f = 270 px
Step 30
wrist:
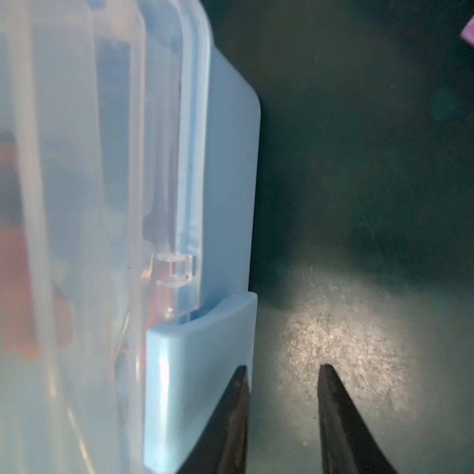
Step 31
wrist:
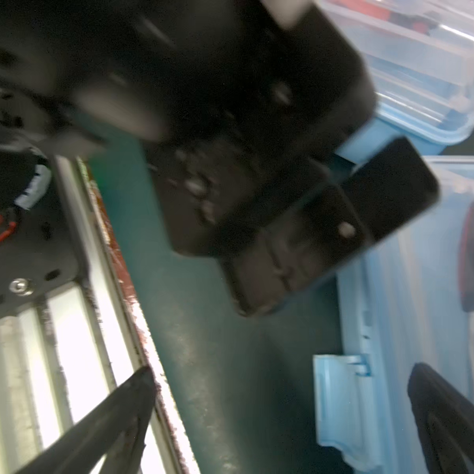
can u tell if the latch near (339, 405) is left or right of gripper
The answer is right.
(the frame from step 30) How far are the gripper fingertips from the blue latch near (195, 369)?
I estimate 1.1 inches.
